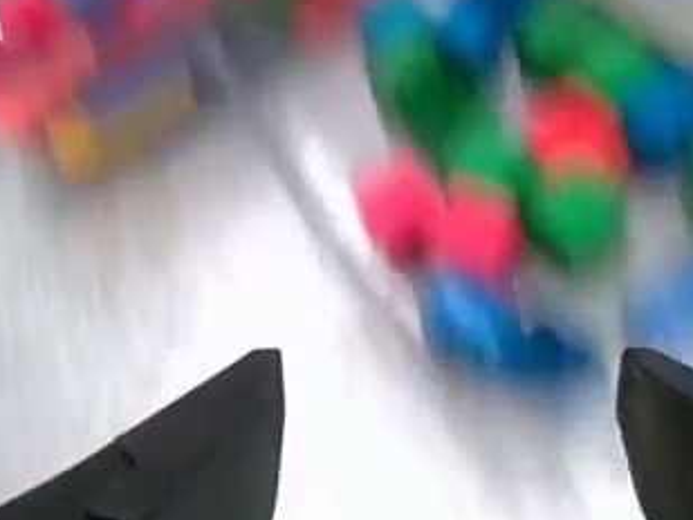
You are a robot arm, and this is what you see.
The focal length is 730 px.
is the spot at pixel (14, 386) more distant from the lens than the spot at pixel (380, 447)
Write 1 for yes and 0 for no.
1

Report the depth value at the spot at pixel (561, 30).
0.321 m.

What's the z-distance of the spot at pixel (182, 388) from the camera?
0.325 m.

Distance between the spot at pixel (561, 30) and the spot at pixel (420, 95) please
0.070 m.

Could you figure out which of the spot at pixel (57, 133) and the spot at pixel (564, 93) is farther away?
The spot at pixel (57, 133).

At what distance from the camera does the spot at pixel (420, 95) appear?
0.332 m.

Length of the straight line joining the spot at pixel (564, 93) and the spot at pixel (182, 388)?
0.214 m.

